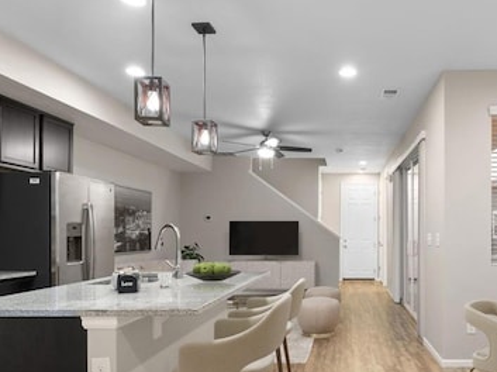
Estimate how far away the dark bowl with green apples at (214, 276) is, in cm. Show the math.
Edges: (188, 275), (241, 271)
Physical span ≈ 35.0 cm
Span in pixels = √((241 − 188)² + (275 − 271)²) = 53 px
Focal length ≈ 450 px
Distance = focal length × physical span ÷ span in pixels = 450 × 35.0 ÷ 53 = 297.2 cm
